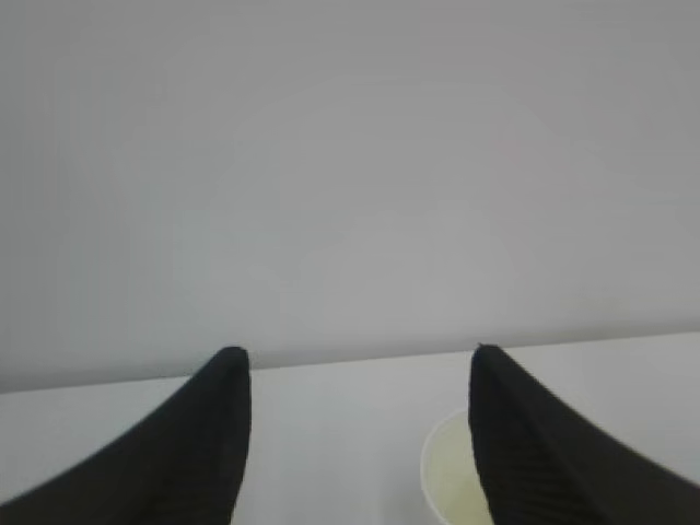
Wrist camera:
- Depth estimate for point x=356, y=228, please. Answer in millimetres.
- around 472 millimetres
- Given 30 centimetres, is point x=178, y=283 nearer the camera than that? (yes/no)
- no
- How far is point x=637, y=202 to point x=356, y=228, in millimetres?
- around 249 millimetres
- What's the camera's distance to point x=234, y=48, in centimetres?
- around 37.7 centimetres
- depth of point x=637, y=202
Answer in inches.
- around 18.9 inches
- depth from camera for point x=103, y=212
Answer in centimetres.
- around 44.4 centimetres
